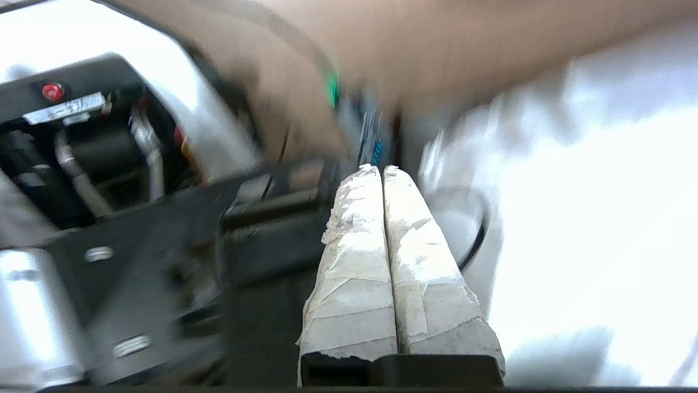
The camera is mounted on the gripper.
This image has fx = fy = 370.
If you stretched a string from the point at x=33, y=298 straight to the point at x=15, y=327, how long would it be?
=> around 28 mm
I'm trying to figure out if the point at x=254, y=145 or the point at x=15, y=327 is closer to the camera. Which?
=> the point at x=15, y=327
In this photo, does the point at x=13, y=288 lie less than 200 mm from the point the shot was taken from? Write 1 for yes and 0 for no.
=> 0
Ranking the point at x=156, y=27 and the point at x=33, y=298 by distance from the camera, which comes out farther?
=> the point at x=156, y=27
which is nearer, the point at x=190, y=155 or the point at x=339, y=120
=> the point at x=190, y=155
Q: distance between the point at x=156, y=27 and the point at x=13, y=288?
=> around 495 mm
Can you estimate how far the point at x=190, y=155 is from the point at x=339, y=120?
=> around 393 mm
